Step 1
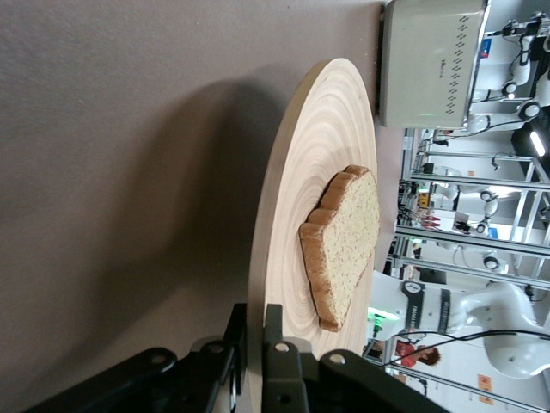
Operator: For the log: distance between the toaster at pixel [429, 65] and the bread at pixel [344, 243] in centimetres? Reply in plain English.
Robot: Approximately 51.2cm.
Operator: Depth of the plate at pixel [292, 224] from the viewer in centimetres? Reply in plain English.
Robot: Maybe 23.0cm.
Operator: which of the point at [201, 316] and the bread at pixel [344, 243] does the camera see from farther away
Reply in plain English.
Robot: I think the bread at pixel [344, 243].
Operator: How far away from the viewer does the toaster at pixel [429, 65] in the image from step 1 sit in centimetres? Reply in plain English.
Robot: It's about 62.8cm away.
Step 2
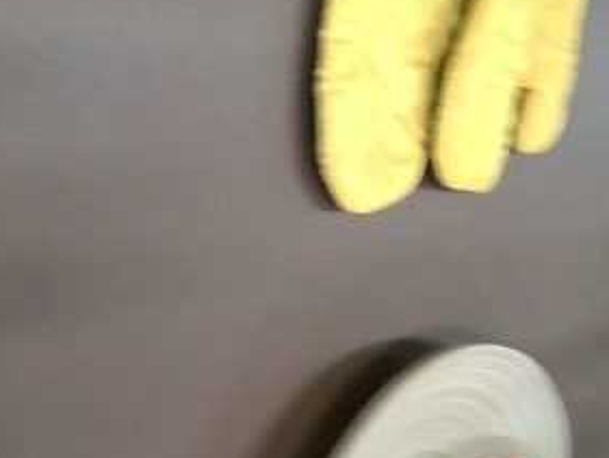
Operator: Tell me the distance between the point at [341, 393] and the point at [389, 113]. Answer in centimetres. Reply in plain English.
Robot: roughly 17.8cm
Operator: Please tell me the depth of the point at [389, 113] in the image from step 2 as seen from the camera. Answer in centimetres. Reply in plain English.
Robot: 51.4cm from the camera.
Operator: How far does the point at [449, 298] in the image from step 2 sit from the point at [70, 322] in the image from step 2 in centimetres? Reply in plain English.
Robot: Around 30.9cm.
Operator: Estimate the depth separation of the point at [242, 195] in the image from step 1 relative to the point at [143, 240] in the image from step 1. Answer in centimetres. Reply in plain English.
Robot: Roughly 8.2cm.
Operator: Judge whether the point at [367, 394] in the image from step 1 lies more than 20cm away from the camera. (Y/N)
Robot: N
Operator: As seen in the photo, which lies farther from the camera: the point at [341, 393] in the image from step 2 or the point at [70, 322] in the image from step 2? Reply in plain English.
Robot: Probably the point at [341, 393] in the image from step 2.
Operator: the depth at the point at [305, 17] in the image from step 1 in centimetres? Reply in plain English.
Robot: Around 31.5cm.
